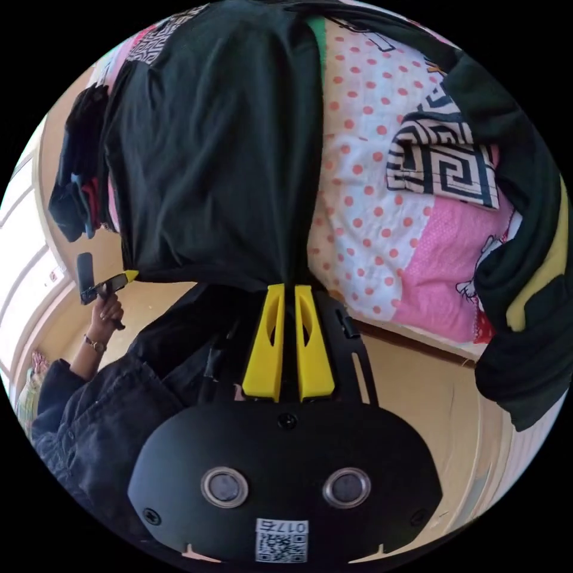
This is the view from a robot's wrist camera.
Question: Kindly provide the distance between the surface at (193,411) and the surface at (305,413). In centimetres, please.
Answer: 3.8

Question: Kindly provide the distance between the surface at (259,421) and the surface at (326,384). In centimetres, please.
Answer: 3.0

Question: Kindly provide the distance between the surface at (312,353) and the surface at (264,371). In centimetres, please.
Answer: 2.3

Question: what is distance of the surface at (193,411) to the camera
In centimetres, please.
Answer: 4.3

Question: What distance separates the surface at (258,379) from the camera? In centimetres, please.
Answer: 6.2

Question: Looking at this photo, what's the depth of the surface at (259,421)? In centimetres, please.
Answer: 4.3

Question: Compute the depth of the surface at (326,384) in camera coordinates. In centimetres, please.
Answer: 6.0

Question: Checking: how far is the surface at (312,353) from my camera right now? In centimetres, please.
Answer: 7.2

